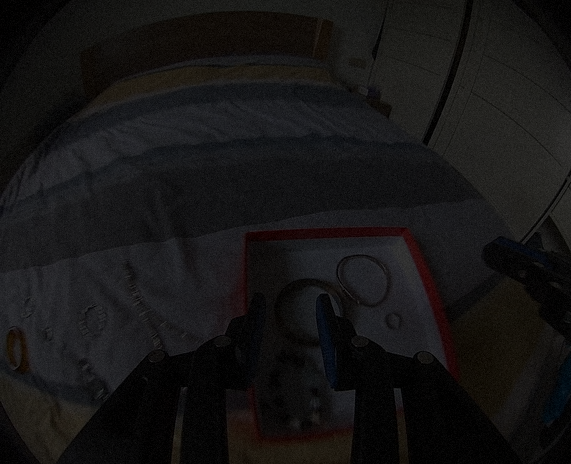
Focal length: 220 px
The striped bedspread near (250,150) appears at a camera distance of 398 mm.
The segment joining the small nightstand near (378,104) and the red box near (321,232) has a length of 1649 mm.
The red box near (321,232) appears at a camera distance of 245 mm.
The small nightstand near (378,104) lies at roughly 1342 mm from the camera.
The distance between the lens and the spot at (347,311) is 225 mm.
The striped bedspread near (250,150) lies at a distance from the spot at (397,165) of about 326 mm.
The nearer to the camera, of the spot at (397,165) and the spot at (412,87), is the spot at (397,165).
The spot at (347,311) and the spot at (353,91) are 1830 mm apart.
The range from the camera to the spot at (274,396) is 164 mm.
